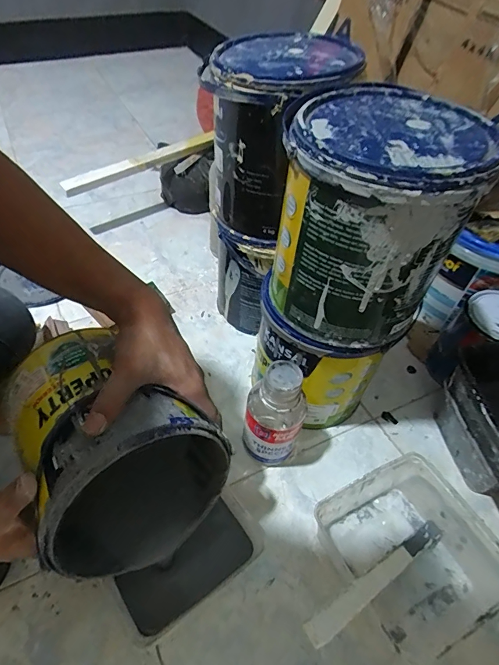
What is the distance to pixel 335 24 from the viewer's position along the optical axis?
694mm

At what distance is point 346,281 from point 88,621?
0.46m

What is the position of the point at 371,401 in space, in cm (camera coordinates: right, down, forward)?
(19.6, 11.2, 63.9)

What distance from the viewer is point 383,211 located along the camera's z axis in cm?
32.3

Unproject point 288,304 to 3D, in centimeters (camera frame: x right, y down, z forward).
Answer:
(4.4, -3.1, 45.2)

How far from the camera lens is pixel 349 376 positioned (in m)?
0.50

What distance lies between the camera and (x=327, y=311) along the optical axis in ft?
1.37

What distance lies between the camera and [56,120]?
1472 millimetres

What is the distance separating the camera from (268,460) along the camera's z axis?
527mm

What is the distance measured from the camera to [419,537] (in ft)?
1.55

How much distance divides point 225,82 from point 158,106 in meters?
1.25

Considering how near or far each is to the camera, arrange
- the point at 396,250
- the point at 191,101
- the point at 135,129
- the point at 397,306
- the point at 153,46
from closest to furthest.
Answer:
the point at 396,250 → the point at 397,306 → the point at 135,129 → the point at 191,101 → the point at 153,46

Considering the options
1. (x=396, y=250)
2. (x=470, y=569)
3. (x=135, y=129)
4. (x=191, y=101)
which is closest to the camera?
(x=396, y=250)

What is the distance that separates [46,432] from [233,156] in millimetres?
387

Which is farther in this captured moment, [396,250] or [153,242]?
[153,242]

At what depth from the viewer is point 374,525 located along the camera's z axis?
1.662 ft

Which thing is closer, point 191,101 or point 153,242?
point 153,242

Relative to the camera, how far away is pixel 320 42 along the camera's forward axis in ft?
1.70

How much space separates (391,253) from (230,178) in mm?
274

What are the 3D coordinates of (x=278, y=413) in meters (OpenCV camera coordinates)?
(0.034, 0.096, 0.462)

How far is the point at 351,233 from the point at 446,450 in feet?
1.34

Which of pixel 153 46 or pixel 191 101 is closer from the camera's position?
pixel 191 101

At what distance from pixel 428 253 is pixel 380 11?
0.48 metres
